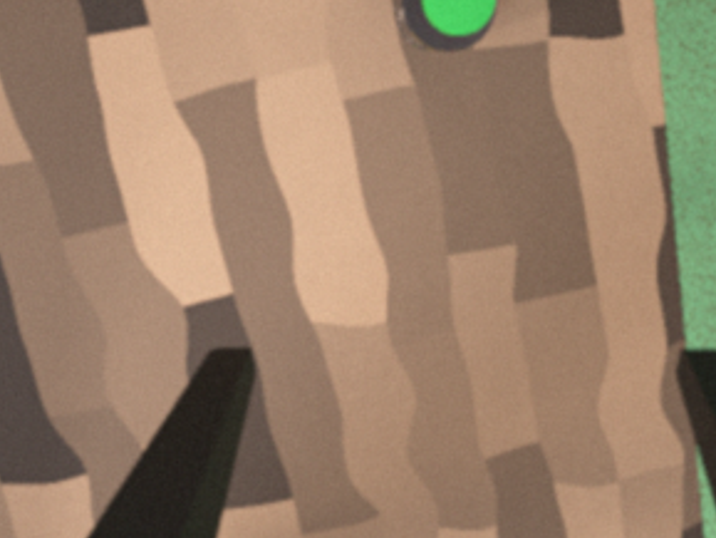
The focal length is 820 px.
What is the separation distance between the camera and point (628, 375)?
51.7 centimetres

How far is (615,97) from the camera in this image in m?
0.474

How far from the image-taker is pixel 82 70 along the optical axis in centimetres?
47.1

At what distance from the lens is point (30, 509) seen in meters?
0.536
